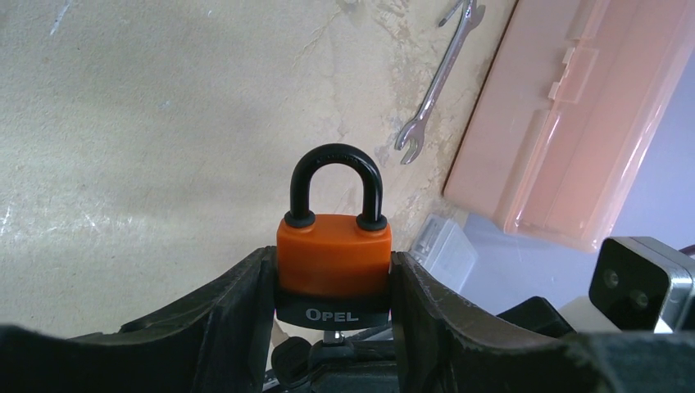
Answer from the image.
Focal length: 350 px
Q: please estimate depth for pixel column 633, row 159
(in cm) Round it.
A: 41
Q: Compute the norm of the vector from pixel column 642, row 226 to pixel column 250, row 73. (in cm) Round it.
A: 63
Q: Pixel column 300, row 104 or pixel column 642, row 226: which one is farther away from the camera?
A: pixel column 642, row 226
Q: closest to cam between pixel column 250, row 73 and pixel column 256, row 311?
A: pixel column 256, row 311
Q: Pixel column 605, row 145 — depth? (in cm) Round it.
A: 42
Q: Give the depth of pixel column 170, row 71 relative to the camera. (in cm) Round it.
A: 20
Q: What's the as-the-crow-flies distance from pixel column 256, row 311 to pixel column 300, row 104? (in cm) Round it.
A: 20
